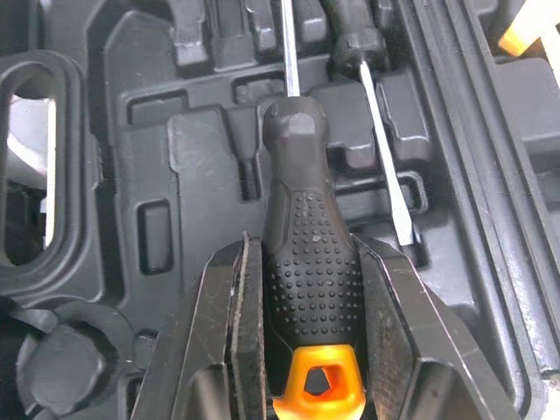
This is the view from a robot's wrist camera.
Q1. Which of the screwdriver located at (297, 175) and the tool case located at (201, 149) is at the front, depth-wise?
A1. the screwdriver

